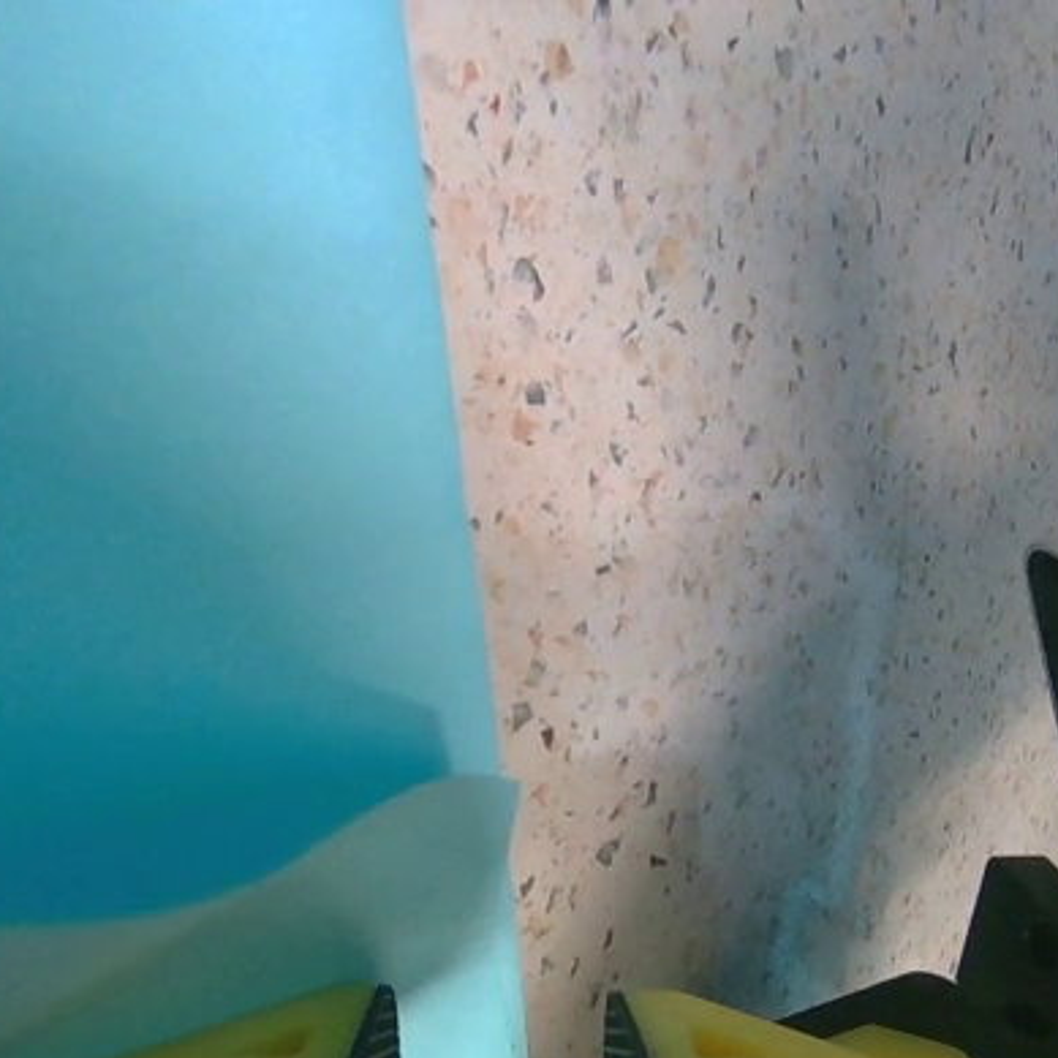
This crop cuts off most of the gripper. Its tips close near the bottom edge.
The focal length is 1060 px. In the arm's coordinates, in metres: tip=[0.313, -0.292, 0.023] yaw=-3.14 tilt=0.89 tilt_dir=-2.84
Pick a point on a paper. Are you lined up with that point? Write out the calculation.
Paper: pixel (44, 586)
Spot straight below the gripper: (394, 987)
Gap right in the picture ≈ -0.030 m
Gap up in the picture ≈ 0.043 m
Picture right, in the arm's axes = (cos(yaw), sin(yaw)) = (cos(-3.14), sin(-3.14)) = (-1.000, -0.002)
Picture up, in the arm's axes = (-sin(yaw), cos(yaw)) = (0.002, -1.000)
Move = gap right × picture right + gap up × picture up = -0.030 × (-1.000, -0.002) + 0.043 × (0.002, -1.000) = (0.030, -0.043) m
Target = tip + move = (0.313, -0.292) + (0.030, -0.043) = (0.343, -0.335) m
Length of the move = √(0.030² + (-0.043)²) = 0.052 m
Lined up (within 0.02 m)? 0.052 ≥ 0.02, so no
